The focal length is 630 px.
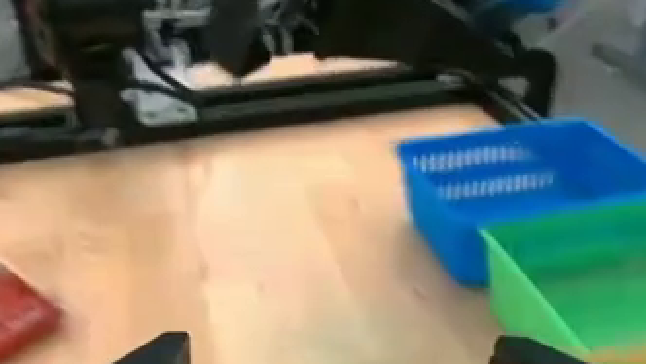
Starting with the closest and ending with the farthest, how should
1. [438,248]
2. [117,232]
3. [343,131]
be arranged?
[438,248], [117,232], [343,131]

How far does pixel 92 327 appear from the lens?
0.368 meters

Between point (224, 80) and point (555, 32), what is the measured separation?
10.123ft

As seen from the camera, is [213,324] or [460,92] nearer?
[213,324]

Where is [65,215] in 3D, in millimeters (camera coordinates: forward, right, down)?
(475, -201, 25)

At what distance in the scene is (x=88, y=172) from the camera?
53.2 cm

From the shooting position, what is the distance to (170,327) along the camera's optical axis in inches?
14.56

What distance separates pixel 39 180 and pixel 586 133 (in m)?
0.434

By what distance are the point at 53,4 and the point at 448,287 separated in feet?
1.180

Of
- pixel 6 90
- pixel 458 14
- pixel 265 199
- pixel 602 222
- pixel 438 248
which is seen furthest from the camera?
pixel 6 90

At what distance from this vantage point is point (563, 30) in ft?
11.186

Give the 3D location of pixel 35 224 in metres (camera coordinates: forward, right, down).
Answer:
(0.464, -0.220, 0.032)

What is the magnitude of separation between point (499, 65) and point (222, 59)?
0.118 meters

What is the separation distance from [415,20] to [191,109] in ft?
1.148

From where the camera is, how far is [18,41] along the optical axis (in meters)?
2.639

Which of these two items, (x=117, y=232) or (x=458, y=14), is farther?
(x=117, y=232)

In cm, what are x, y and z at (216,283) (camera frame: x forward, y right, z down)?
(40.7, -7.0, 6.7)

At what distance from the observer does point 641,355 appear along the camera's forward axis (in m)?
0.276

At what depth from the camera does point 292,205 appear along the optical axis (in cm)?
48.9

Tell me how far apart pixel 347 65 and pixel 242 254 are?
0.329 meters

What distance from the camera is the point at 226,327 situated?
1.216ft

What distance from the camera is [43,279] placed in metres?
0.409

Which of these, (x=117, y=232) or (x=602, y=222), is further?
(x=117, y=232)
